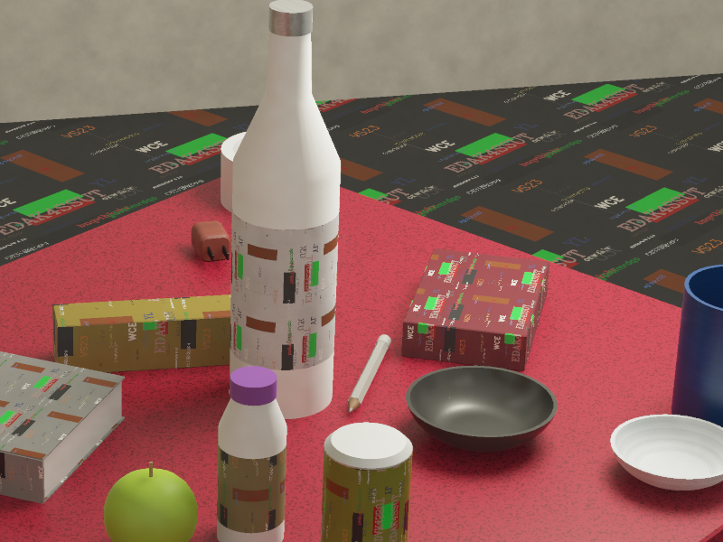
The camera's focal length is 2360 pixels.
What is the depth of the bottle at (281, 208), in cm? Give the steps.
True size ≈ 7.4 cm
Edge pixels: (232, 207), (338, 211)
Apparent size = √((338 - 232)² + (211 - 207)²) = 106 px
Distance = focal length · true size / apparent size = 2360 · 7.4 / 106 = 164.8 cm
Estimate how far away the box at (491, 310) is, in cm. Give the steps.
True size ≈ 10.0 cm
Edge pixels: (412, 301), (539, 316)
Apparent size = √((539 - 412)² + (316 - 301)²) = 128 px
Distance = focal length · true size / apparent size = 2360 · 10.0 / 128 = 184.4 cm
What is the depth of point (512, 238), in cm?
383.0
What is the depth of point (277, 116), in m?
1.630
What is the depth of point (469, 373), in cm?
173.4
